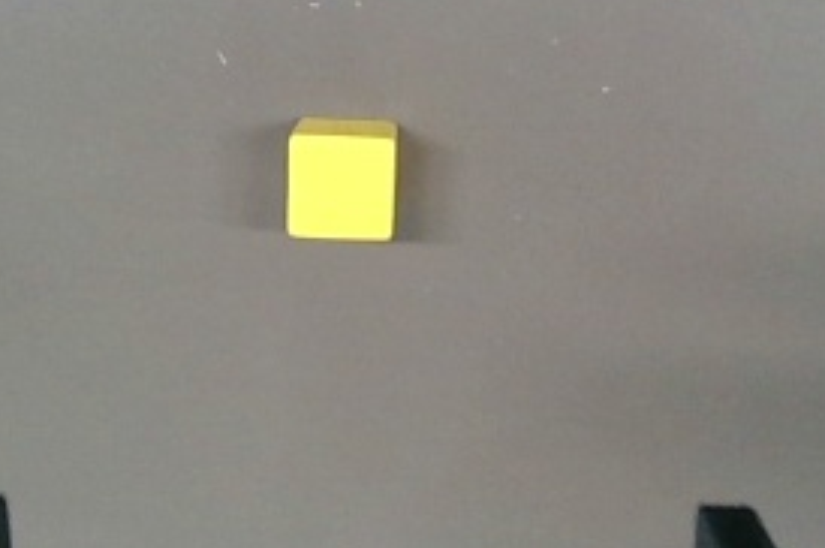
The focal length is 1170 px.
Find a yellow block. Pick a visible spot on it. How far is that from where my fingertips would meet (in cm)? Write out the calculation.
Where the fingertips would meet: at (364, 534), depth ≈ 16.4 cm
Yellow block: at (344, 164), depth ≈ 54.5 cm
Forward = object depth - fingertip depth = 54.5 - 16.4 = 38.1 cm
Right of the fingertips ≈ -3.4 cm
Down from the fingertips ≈ -3.5 cm
Straight-line distance = sqrt(forward^2 + right^2 + down^2) = sqrt(38.1^2 + (-3.4)^2 + (-3.5)^2) = 38.4 cm
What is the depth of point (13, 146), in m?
0.598
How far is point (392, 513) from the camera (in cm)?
62.6
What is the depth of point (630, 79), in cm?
58.5
